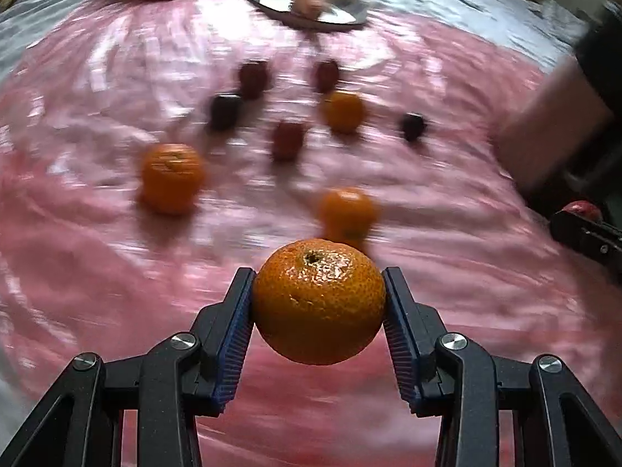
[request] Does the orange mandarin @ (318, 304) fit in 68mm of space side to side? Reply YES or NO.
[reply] YES
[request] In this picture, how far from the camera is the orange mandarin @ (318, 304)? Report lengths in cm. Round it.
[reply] 9cm
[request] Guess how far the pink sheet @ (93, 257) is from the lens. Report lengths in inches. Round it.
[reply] 6in
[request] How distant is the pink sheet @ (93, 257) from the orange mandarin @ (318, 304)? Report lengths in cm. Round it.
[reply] 14cm
